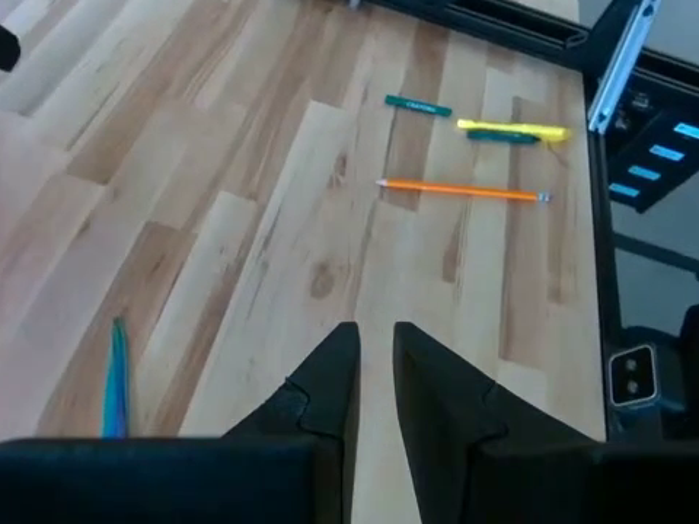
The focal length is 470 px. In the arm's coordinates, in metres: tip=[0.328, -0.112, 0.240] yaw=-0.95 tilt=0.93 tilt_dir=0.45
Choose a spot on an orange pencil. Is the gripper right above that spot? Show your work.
Orange pencil: at (395, 184)
Spot straight below the gripper: (275, 488)
Gap right in the picture ≈ 0.095 m
Gap up in the picture ≈ 0.269 m
Picture right, in the arm's axes = (cos(yaw), sin(yaw)) = (cos(-0.95), sin(-0.95)) = (0.582, -0.813)
Picture up, in the arm's axes = (-sin(yaw), cos(yaw)) = (0.813, 0.582)
Move = gap right * picture right + gap up * picture up = 0.095 * (0.582, -0.813) + 0.269 * (0.813, 0.582) = (0.274, 0.079) m
Target = tip + move = (0.328, -0.112) + (0.274, 0.079) = (0.602, -0.033) m
Distance to move = sqrt(0.274^2 + 0.079^2) = 0.285 m
Lined up (within 0.02 m)? 0.285 >= 0.02, so no
